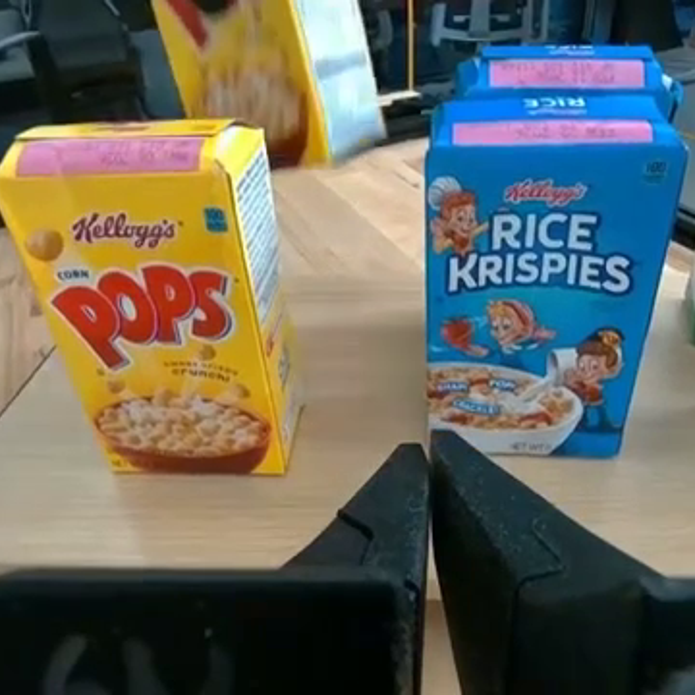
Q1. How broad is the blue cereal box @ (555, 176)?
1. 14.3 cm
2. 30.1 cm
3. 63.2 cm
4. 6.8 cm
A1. 4

